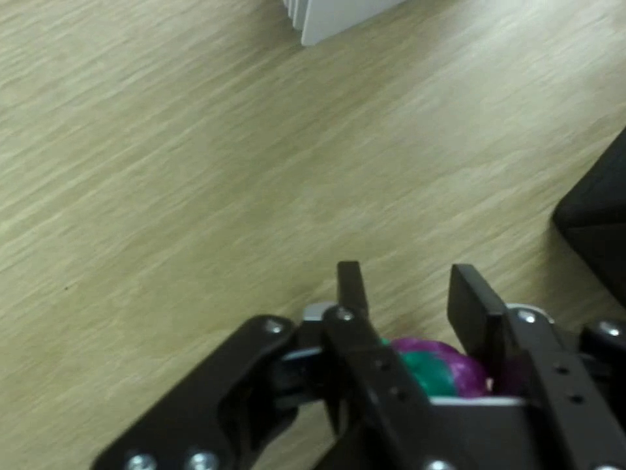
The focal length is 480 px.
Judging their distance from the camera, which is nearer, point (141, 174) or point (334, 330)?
point (334, 330)

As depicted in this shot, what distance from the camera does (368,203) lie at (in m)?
0.182

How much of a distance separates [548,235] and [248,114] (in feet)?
0.416

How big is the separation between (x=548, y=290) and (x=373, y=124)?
9.6 cm

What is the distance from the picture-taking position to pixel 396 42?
0.184m

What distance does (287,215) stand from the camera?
17.9 cm

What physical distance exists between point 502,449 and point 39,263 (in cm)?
15.9

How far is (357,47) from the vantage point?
0.182m

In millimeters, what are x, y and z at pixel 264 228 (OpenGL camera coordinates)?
(-18, 3, -178)

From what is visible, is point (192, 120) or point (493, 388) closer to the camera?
point (493, 388)

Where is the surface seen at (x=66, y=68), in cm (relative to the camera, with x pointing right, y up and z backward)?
(-8.8, 5.9, -17.3)

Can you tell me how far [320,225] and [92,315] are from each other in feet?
0.288

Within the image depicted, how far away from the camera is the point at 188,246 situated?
6.91 inches

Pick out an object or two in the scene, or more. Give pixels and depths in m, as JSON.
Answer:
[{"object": "plastic grapes", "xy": [466, 372], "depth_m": 0.134}]

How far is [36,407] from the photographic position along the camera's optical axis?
0.559ft

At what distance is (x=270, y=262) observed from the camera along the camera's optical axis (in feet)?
0.585

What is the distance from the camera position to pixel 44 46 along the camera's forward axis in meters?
0.173

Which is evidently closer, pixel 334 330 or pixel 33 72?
pixel 334 330
